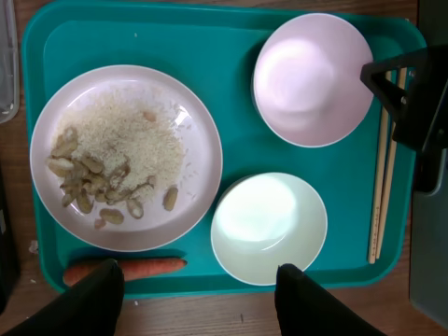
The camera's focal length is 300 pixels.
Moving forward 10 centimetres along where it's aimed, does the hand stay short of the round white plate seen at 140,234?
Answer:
Yes
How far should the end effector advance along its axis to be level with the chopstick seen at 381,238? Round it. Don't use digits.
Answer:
Twenty-two centimetres
